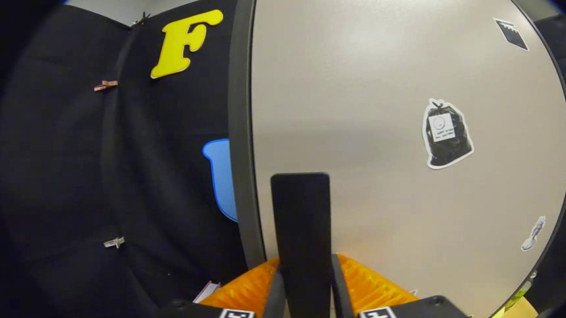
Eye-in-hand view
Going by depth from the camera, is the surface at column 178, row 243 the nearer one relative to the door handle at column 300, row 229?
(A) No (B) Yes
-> (A)
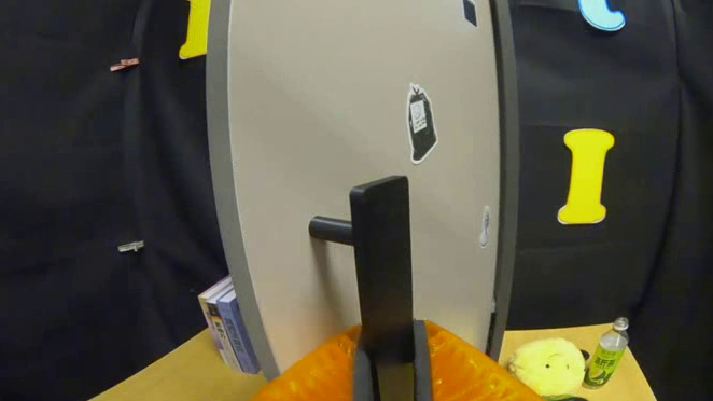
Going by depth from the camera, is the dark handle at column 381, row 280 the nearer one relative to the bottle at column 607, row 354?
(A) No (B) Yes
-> (B)
